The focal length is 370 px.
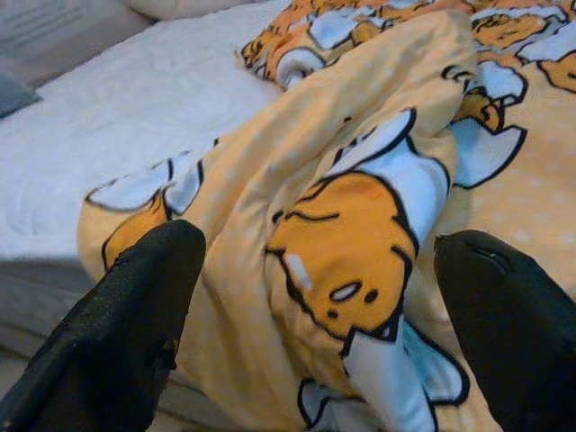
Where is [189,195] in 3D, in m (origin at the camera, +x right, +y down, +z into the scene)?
(-0.104, -0.024, 0.384)

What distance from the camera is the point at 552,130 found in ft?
1.17

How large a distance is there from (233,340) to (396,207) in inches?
7.74

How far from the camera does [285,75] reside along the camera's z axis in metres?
0.56

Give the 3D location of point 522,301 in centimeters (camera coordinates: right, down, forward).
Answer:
(4.3, 1.5, 6.8)

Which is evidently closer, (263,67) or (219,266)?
(219,266)

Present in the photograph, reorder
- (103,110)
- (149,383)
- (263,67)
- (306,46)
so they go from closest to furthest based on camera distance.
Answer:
(149,383), (306,46), (263,67), (103,110)

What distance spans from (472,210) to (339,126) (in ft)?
0.49

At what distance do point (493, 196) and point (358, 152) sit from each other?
12.3 centimetres

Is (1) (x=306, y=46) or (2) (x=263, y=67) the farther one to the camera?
(2) (x=263, y=67)

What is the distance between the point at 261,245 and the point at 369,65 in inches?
9.70

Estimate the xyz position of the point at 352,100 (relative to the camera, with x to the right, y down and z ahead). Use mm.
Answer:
(68, -126, 389)

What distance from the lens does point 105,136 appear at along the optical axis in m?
0.70

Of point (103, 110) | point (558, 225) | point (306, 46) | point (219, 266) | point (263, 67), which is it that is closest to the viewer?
point (558, 225)

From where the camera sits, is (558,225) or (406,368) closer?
(406,368)

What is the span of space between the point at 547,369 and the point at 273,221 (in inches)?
11.25

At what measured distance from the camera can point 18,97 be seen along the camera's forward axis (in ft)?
3.15

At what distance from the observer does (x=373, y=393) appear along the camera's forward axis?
0.795 ft

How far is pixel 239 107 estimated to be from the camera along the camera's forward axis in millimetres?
628

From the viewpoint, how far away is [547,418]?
0.06 meters

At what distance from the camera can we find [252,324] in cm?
32.3

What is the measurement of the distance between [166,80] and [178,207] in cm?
58.7

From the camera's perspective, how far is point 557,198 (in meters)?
0.30
